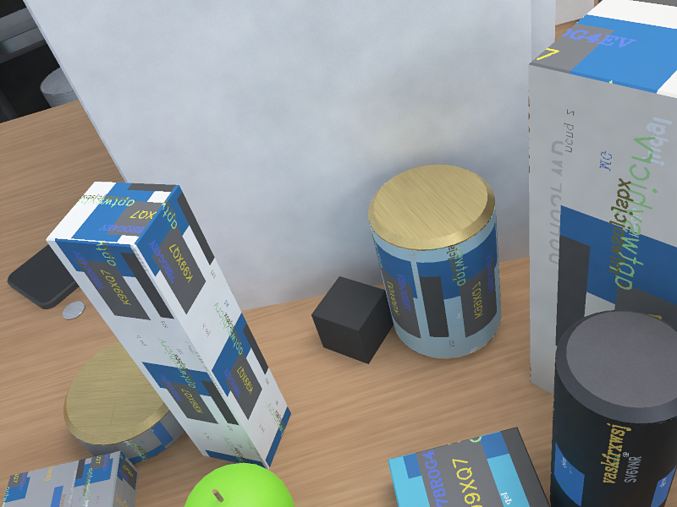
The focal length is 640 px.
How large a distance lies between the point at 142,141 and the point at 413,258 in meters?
0.177

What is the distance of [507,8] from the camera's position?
34.1 centimetres

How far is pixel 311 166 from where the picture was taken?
40.4 cm

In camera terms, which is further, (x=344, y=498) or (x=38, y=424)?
(x=38, y=424)

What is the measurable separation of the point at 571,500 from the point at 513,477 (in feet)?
0.122

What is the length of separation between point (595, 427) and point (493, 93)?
0.683 feet

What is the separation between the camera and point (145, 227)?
267mm

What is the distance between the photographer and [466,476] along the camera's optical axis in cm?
33.6

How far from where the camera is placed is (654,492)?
0.271 metres

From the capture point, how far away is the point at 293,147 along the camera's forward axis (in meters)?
0.393

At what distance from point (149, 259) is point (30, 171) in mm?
529

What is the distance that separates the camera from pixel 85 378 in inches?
16.95

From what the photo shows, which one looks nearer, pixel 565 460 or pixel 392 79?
pixel 565 460

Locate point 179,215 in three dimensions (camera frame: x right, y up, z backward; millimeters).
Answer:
(-71, 17, -288)

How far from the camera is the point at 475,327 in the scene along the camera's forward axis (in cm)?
40.1

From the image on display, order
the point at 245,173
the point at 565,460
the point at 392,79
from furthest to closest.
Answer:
the point at 245,173, the point at 392,79, the point at 565,460

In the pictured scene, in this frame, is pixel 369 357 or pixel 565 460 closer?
pixel 565 460

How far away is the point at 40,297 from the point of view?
21.42 inches

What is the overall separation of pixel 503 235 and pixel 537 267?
0.445 feet

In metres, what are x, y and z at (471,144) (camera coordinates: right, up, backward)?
(0.083, 0.068, -0.400)

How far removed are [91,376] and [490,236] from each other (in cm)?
27.8

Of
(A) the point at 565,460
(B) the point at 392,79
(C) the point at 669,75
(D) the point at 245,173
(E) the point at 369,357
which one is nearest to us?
(C) the point at 669,75

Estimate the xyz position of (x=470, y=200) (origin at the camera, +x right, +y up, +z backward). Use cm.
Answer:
(7.5, 3.0, -36.3)
